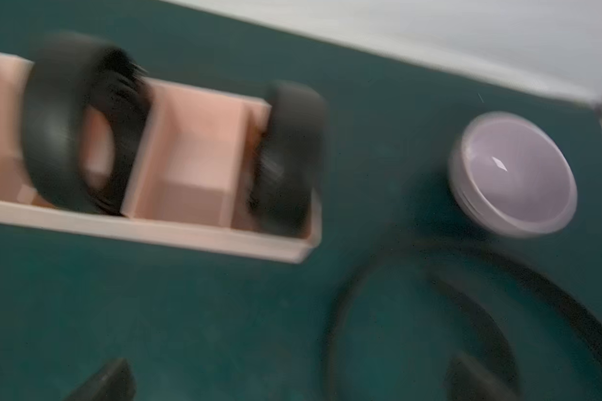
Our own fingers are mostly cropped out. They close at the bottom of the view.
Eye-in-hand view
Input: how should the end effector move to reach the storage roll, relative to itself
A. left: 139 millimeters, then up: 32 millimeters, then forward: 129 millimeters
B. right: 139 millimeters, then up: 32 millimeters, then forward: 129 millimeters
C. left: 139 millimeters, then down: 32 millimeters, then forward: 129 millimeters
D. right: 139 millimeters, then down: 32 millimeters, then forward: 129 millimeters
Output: A
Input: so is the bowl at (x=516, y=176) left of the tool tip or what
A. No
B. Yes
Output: A
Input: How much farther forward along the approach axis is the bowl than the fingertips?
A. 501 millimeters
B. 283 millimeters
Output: B
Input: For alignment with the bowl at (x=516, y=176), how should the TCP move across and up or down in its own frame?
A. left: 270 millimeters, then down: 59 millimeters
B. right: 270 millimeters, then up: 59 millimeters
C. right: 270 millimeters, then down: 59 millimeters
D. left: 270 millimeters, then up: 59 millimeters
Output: C
